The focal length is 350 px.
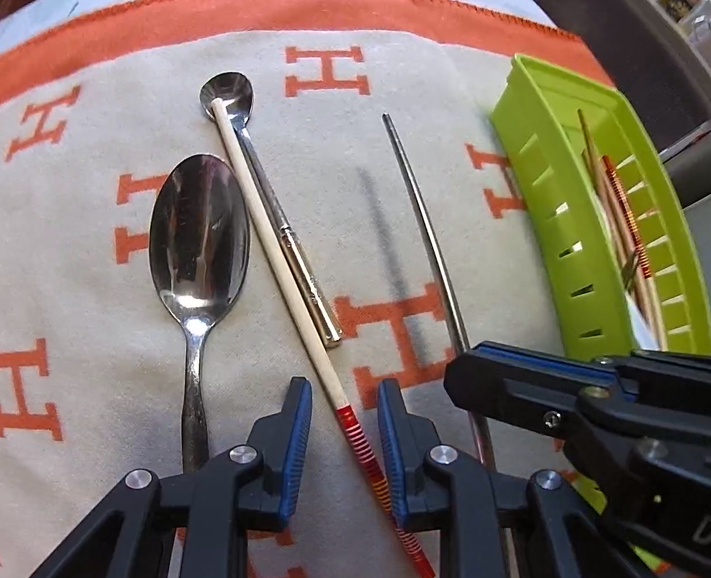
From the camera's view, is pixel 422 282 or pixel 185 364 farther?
pixel 422 282

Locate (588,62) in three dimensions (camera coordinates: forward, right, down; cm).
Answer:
(23.6, 23.3, -22.3)

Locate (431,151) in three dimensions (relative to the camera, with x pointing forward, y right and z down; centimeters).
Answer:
(15.8, 3.7, -6.6)

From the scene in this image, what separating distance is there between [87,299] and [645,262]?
0.963 feet

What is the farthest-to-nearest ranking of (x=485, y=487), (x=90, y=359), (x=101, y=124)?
(x=101, y=124), (x=90, y=359), (x=485, y=487)

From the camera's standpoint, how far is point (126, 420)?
0.337ft

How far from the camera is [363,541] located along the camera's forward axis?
11.0cm

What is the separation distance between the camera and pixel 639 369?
8.3 centimetres

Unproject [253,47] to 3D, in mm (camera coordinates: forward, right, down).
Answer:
(156, -55, -134)

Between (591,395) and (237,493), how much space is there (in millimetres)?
85

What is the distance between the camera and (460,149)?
16.3 cm

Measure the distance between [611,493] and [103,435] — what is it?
152 millimetres

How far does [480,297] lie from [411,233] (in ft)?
0.132

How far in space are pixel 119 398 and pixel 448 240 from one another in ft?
0.484

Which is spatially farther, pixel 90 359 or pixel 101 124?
pixel 101 124

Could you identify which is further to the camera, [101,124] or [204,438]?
[101,124]

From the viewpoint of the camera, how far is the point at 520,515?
0.059 m

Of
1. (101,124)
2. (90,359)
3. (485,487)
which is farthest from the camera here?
(101,124)

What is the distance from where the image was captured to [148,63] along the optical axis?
0.462 feet

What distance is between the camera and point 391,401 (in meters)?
0.101

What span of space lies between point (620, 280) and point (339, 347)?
0.115 metres

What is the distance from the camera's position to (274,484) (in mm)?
69

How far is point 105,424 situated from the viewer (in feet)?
0.329
